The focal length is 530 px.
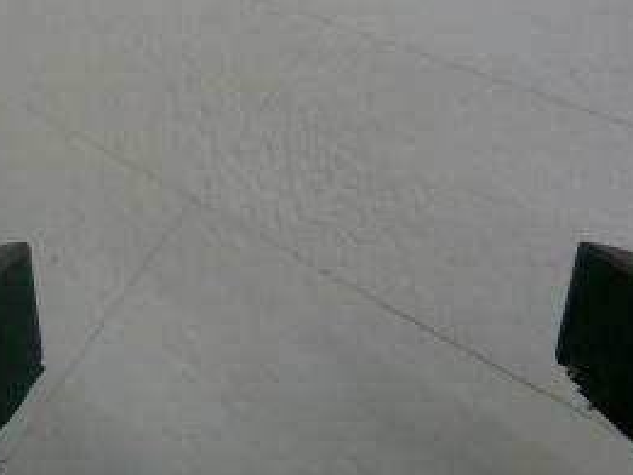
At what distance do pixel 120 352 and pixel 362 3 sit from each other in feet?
0.544

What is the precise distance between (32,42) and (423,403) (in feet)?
0.735

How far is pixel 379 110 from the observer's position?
198 mm

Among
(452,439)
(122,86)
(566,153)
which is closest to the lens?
(452,439)

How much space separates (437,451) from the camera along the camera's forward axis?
6.10 inches

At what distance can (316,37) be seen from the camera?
213 mm

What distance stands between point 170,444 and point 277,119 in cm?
12.0

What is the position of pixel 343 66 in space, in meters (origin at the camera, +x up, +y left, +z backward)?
(0.067, -0.010, -0.207)

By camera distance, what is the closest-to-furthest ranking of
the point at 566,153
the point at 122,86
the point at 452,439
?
the point at 452,439 → the point at 566,153 → the point at 122,86

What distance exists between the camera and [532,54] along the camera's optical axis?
0.202m

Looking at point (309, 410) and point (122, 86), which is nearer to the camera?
point (309, 410)

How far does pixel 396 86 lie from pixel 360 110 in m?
0.017

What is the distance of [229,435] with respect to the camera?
16.0 centimetres

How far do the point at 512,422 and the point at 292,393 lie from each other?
6.3cm

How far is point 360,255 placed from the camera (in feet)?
0.582

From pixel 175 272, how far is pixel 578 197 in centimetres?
13.4

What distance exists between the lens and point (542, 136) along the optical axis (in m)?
0.189

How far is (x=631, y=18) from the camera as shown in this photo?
0.204m

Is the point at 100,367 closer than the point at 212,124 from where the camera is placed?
Yes

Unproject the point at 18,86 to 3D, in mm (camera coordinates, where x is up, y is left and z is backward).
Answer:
(68, 133, -218)

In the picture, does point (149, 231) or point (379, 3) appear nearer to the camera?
point (149, 231)

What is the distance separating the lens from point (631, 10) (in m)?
0.205

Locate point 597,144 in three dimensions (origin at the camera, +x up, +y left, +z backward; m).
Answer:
(0.031, -0.092, -0.186)
